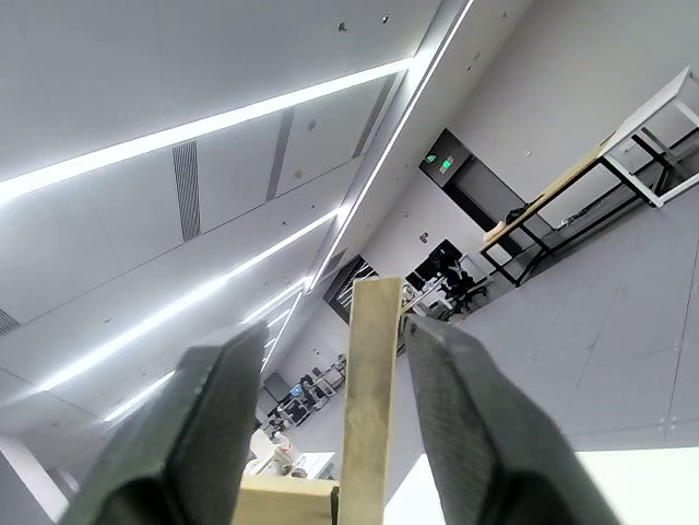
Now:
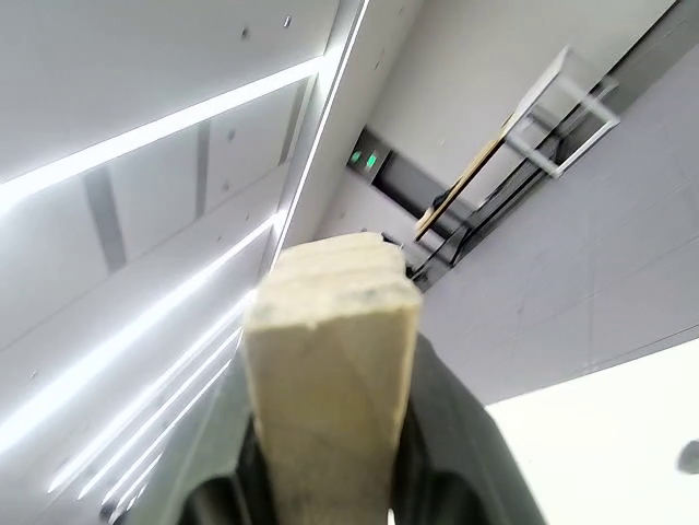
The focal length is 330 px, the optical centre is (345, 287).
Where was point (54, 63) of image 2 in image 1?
[163, 40]
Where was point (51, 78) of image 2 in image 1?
[160, 53]
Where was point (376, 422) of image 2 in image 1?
moved
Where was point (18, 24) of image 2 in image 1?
out of view
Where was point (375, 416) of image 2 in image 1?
moved
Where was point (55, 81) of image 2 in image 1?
[162, 57]
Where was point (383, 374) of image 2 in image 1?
moved
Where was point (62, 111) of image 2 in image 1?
[166, 86]
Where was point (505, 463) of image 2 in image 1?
on the gripper
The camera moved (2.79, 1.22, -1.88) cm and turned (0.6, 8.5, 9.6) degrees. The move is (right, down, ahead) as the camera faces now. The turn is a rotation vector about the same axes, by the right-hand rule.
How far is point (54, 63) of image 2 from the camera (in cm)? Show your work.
Match in image 1: (163, 40)
Lens distortion: small
Corrected for the turn = (163, 40) rotated by (-0.6, -8.5, -9.6) degrees = (50, 60)
Shift in x = 50 - 54 = -4 px, too small to triangulate
Depth ~ 144.3 cm
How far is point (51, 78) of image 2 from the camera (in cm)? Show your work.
Match in image 1: (160, 53)
Lens distortion: small
Corrected for the turn = (160, 53) rotated by (-0.6, -8.5, -9.6) degrees = (49, 74)
Shift in y = 74 - 78 = -4 px, too small to triangulate
Depth ~ 146.9 cm
